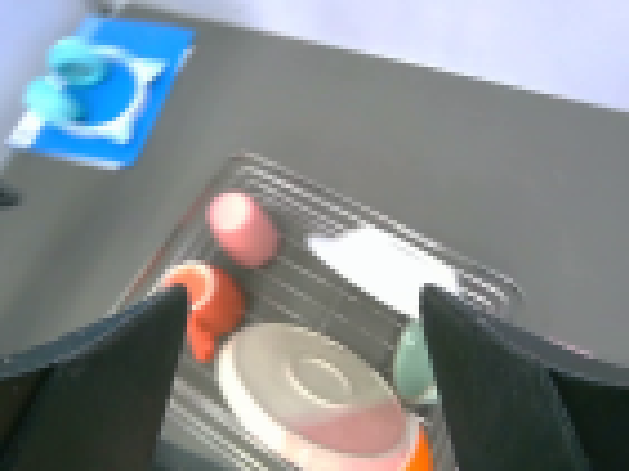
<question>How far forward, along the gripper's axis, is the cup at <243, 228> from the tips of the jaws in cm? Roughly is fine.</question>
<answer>The cup at <243, 228> lies ahead of the gripper tips, along the gripper axis, by 22cm.</answer>
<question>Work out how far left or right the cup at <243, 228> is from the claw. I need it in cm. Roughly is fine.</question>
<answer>The lateral move that lines the hand up with the cup at <243, 228> is 8cm to the left.</answer>
